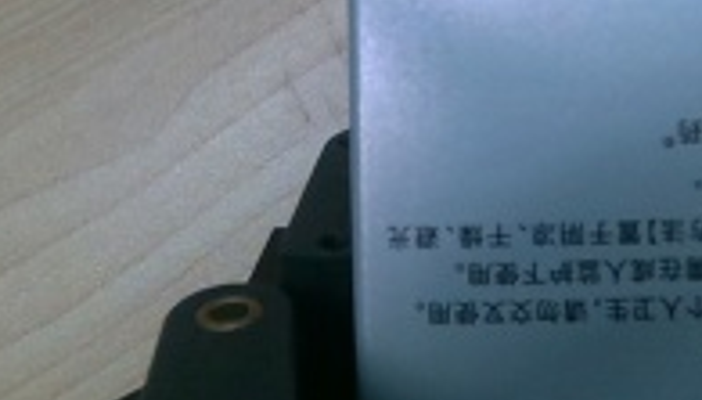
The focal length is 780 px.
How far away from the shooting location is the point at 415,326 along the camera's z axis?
72 millimetres

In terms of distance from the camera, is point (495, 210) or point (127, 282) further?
point (127, 282)

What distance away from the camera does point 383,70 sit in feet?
0.235

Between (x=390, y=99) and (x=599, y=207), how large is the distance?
0.021 meters

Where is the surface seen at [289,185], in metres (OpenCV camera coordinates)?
(-0.012, -0.003, 0.163)

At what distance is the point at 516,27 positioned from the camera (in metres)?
0.069

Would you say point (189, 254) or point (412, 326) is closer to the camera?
point (412, 326)

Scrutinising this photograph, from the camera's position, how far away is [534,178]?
0.227 feet

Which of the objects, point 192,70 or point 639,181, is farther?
point 192,70

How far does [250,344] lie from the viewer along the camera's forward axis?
0.238 ft

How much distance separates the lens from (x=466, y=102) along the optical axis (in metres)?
0.070

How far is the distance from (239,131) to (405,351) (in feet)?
0.328

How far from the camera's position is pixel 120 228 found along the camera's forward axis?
16.9cm

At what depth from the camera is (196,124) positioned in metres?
0.166

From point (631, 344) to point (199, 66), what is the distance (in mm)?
119

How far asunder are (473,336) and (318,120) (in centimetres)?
9.6

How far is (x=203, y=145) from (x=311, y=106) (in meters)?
0.024

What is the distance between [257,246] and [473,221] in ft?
0.323

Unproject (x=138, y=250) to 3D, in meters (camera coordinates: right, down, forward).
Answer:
(-0.043, 0.010, 0.168)

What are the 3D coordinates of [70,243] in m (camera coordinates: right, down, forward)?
(-0.058, 0.009, 0.171)

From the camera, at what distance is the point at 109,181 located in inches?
6.66
